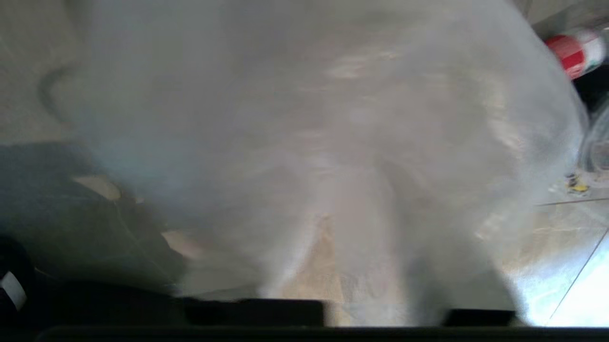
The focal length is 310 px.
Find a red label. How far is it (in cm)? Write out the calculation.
Location: (563, 44)
Edges: (557, 35), (582, 71)
Size in the image = √((582 - 557)² + (71 - 35)²) = 44 px
Physical size ≈ 5.6 cm
Distance = focal length × physical size / size in the image = 310 × 5.6 / 44 = 39.5 cm
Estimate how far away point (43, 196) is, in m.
0.377
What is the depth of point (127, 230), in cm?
42.1
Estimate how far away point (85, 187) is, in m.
0.381
